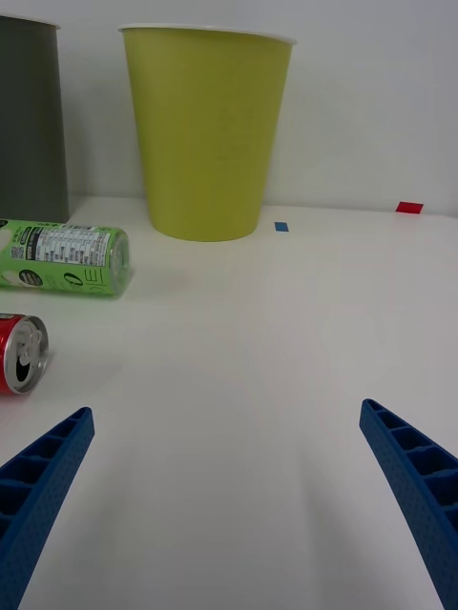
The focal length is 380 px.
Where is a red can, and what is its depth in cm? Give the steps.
Location: (24, 348)
Edge pixels: (24, 315), (24, 393)
Span in the image = 393 − 315 = 78 px
Actual span ≈ 5.3 cm
Distance = focal length × actual span ÷ span in the image = 380 × 5.3 ÷ 78 = 25.8 cm
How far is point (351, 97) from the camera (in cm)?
56.1
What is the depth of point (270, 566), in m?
0.175
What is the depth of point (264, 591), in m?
0.166
